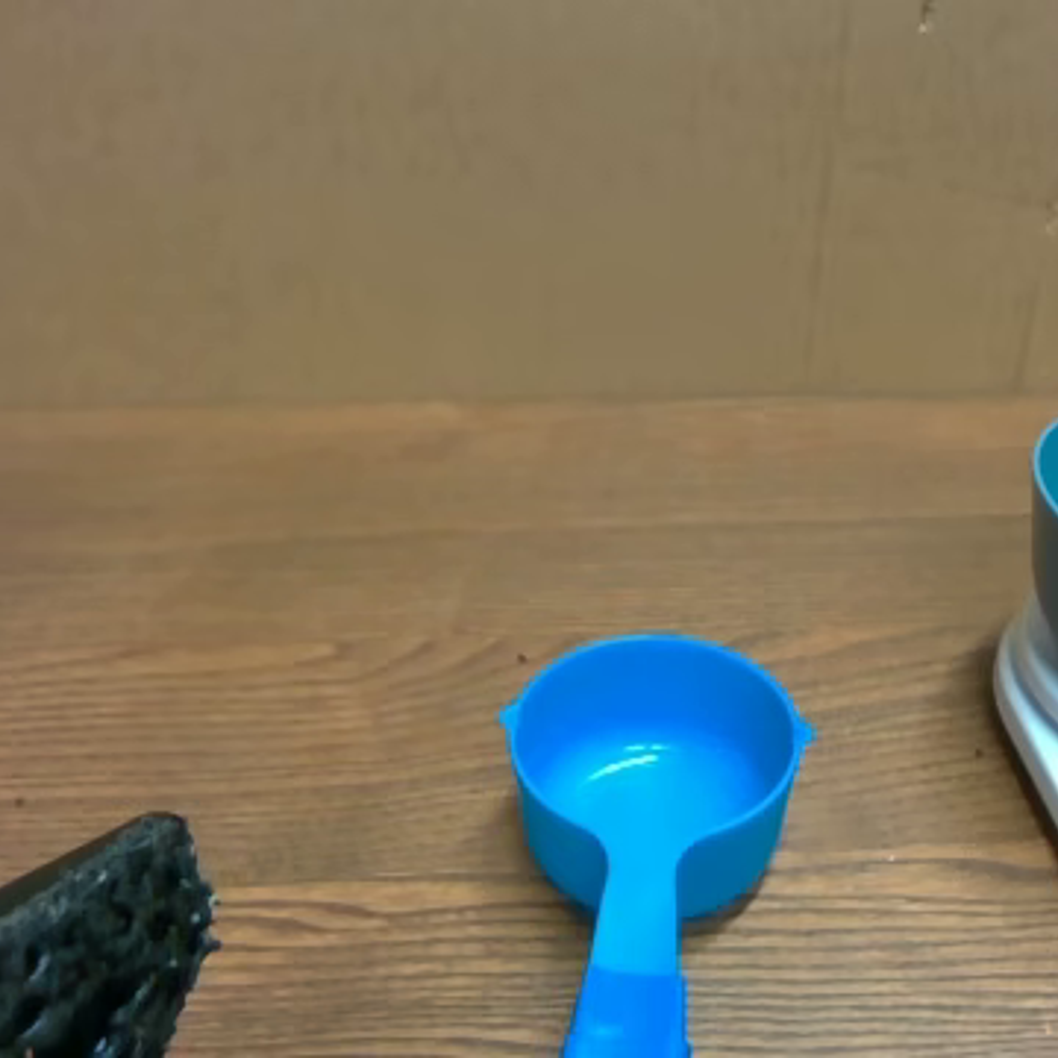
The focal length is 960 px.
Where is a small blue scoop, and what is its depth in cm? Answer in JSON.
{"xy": [659, 736], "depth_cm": 32.2}
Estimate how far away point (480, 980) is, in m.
0.264
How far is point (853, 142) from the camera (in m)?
0.558
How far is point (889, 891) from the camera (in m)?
0.292
